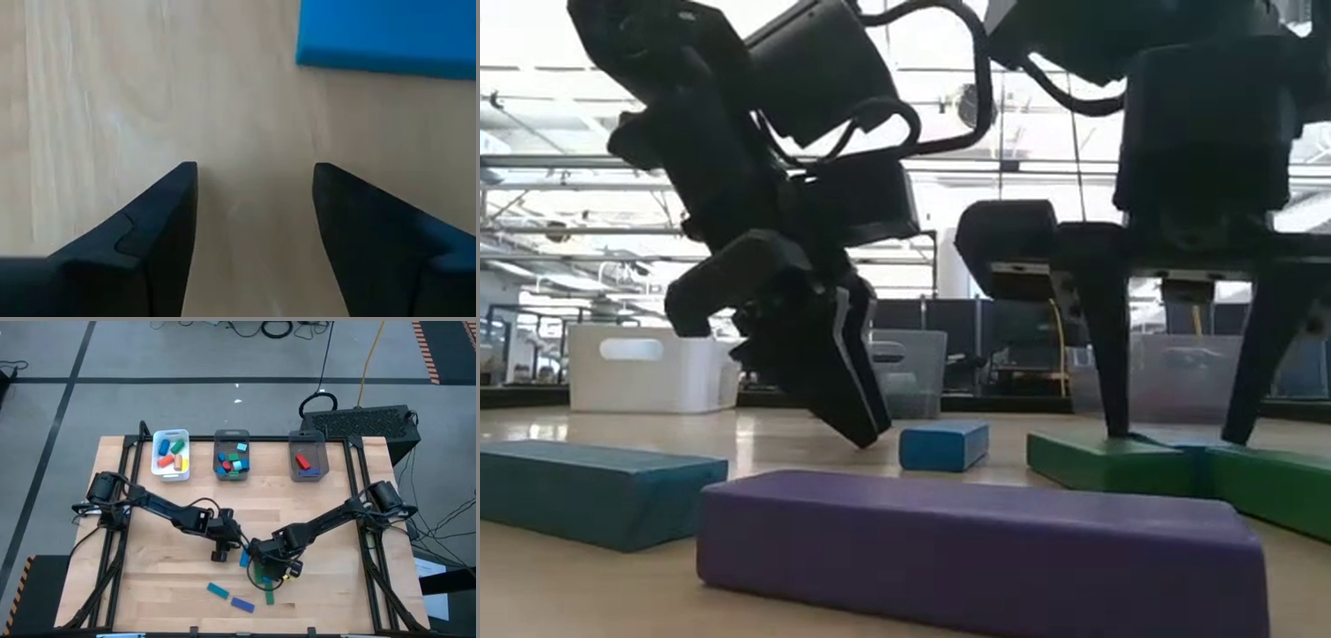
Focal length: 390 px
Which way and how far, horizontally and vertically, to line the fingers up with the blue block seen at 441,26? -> Shift it 4.9 cm to the right and 4.4 cm up.
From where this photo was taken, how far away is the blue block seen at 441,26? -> That's 10.2 cm.
